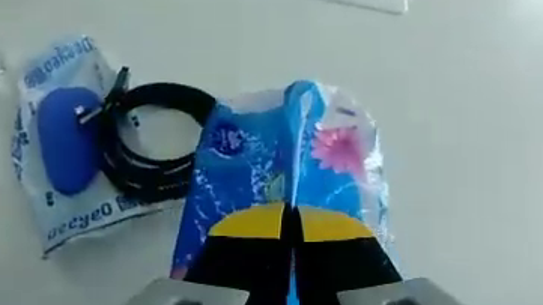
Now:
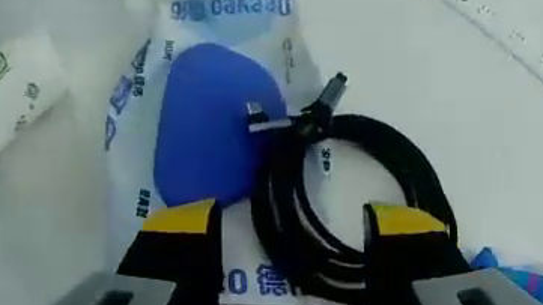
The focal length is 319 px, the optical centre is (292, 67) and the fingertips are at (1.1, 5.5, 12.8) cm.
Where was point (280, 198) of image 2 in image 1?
[112, 154]
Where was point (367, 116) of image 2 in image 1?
[148, 83]
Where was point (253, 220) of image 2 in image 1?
[104, 173]
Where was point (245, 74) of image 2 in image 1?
[78, 97]
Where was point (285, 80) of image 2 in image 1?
[100, 88]
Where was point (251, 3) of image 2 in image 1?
[67, 53]
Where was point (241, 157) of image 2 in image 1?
[88, 142]
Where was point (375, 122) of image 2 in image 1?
[154, 85]
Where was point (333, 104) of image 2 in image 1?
[125, 86]
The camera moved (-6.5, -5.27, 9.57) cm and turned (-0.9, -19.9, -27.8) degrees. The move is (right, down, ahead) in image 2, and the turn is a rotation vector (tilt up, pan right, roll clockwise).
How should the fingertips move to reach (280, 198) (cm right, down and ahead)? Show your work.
Same point in image 1: (112, 154)
Lens distortion: too large to triangulate
Estimated depth ≈ 14.0 cm
Right of the camera ≈ -0.5 cm
Down from the camera ≈ 6.1 cm
Offset = (right, down, depth) − fingertips = (-0.5, 6.1, 14.0) − (1.1, 5.5, 12.8) = (-1.6, 0.6, 1.2) cm
Would the fingertips close on that exact spot? maybe
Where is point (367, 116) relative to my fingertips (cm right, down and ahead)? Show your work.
Same point in image 1: (148, 83)
Lens distortion: too large to triangulate
Estimated depth ≈ 17.7 cm
Right of the camera ≈ 4.3 cm
Down from the camera ≈ 2.8 cm
Offset = (right, down, depth) − fingertips = (4.3, 2.8, 17.7) − (1.1, 5.5, 12.8) = (3.2, -2.7, 4.9) cm
Would the fingertips close on that exact spot? no
